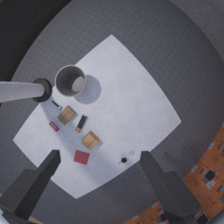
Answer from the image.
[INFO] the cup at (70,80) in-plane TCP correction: 10 centimetres left, 13 centimetres up
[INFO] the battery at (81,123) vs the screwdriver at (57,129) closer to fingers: The battery
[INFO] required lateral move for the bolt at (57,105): Left
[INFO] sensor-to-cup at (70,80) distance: 38 centimetres
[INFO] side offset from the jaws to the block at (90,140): 3 centimetres left
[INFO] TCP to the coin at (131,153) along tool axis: 26 centimetres
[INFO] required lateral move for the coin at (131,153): Right
